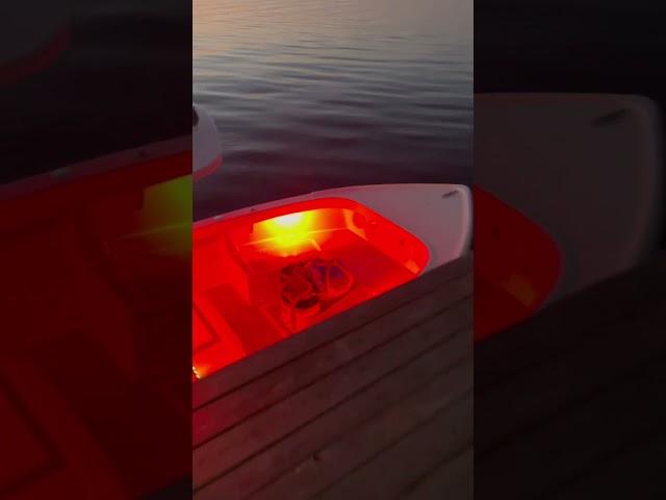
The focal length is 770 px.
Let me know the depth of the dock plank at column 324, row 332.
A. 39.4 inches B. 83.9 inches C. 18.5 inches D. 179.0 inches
D
